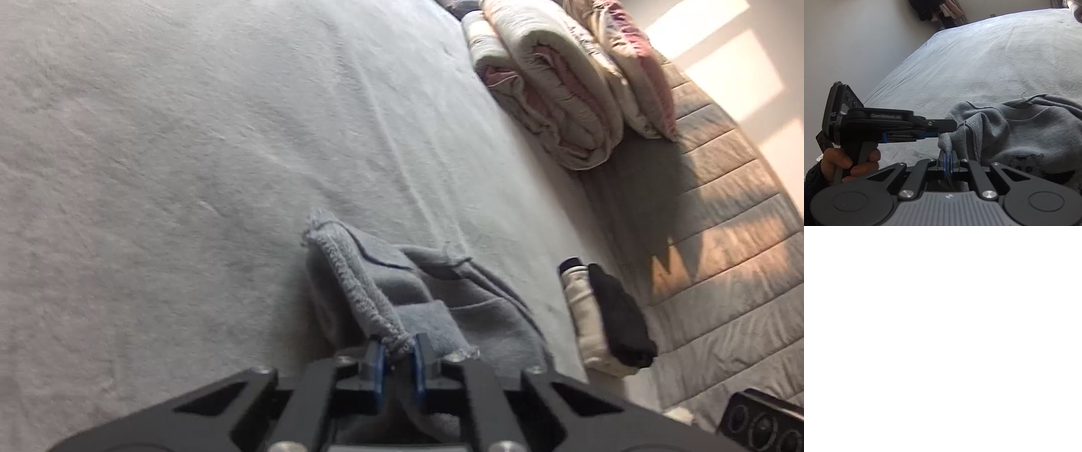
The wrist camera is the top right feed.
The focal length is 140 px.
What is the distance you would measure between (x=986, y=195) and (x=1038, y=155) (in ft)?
0.406

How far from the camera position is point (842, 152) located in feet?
0.505

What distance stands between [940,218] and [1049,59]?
0.434m

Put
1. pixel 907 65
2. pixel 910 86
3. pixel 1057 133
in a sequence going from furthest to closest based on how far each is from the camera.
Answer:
pixel 907 65 > pixel 910 86 > pixel 1057 133

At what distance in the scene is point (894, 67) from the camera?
5.487 feet

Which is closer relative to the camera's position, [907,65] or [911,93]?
[911,93]

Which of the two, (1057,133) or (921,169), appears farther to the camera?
(1057,133)

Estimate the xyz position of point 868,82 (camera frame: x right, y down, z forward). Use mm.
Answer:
(-862, -360, 1429)

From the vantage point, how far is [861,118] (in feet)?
0.444

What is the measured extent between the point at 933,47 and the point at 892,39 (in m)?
0.928

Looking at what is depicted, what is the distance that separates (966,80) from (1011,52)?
19.2 centimetres

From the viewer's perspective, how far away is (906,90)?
0.616 meters

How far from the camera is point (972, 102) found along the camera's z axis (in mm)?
327

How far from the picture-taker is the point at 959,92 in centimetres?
38.8

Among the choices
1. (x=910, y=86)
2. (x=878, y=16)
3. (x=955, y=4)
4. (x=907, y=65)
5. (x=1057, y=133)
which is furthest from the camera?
(x=955, y=4)

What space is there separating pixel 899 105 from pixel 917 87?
10.4cm

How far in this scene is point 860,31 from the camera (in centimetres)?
125.0

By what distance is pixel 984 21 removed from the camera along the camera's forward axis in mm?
983

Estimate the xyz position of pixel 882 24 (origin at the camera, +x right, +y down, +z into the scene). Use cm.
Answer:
(-80.0, -116.5, 144.3)

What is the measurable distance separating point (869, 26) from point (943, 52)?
1.285 metres

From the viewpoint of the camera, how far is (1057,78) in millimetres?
234

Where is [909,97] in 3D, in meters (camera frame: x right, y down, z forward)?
(-0.133, -0.060, 0.538)
